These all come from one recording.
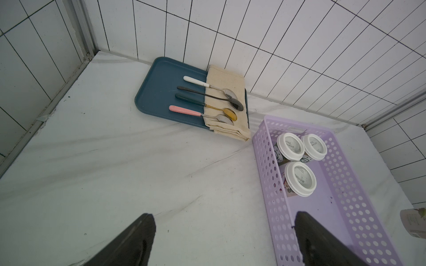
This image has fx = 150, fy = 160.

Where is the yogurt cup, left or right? right
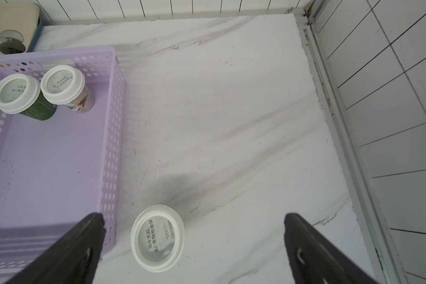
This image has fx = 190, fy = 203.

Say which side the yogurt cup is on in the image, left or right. left
